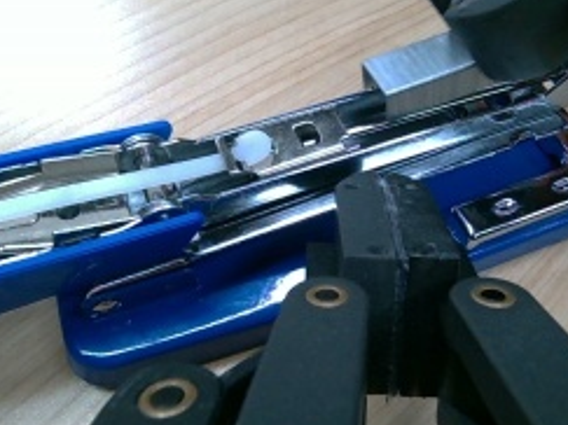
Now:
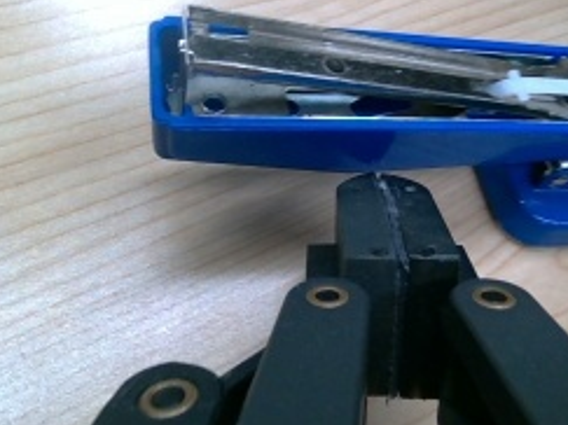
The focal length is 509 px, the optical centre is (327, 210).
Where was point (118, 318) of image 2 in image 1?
out of view
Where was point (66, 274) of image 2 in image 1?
out of view
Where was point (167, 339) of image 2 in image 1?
out of view
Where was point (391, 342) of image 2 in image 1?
on the gripper
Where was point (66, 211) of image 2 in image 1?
out of view
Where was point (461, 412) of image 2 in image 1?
on the gripper
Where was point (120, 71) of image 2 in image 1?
out of view
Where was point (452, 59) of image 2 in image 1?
out of view
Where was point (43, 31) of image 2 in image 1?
out of view
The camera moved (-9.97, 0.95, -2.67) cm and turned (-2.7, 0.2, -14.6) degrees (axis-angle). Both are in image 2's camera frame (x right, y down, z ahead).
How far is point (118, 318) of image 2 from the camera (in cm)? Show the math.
Same point in image 1: out of view, so can't triangulate
Estimated depth ≈ 9.9 cm
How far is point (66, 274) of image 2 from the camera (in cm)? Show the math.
Same point in image 1: out of view, so can't triangulate
Estimated depth ≈ 10.0 cm
